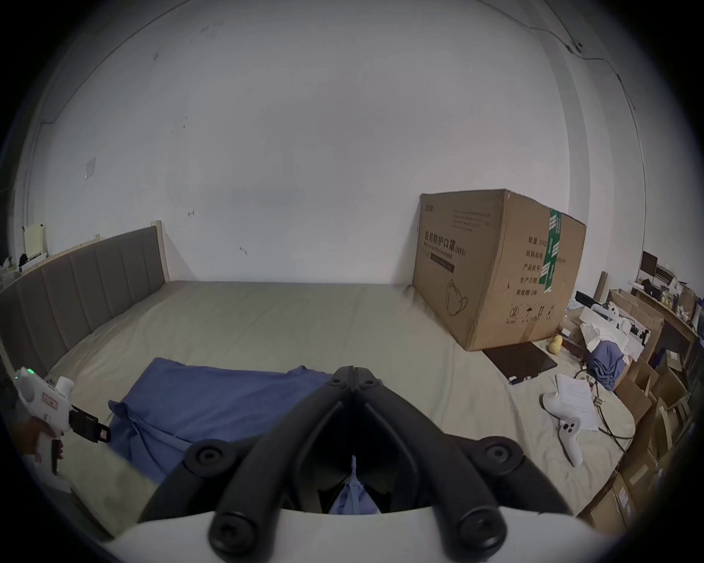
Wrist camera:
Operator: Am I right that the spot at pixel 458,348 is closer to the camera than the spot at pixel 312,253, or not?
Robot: yes
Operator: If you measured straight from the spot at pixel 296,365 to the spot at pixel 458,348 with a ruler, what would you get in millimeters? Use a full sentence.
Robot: distance from the spot at pixel 296,365 to the spot at pixel 458,348 is roughly 491 mm
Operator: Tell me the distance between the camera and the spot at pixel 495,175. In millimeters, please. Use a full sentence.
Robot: Along the camera's viewing axis, the spot at pixel 495,175 is 940 mm out.
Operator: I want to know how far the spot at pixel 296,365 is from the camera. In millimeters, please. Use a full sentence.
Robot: In camera coordinates, the spot at pixel 296,365 has a depth of 500 mm.
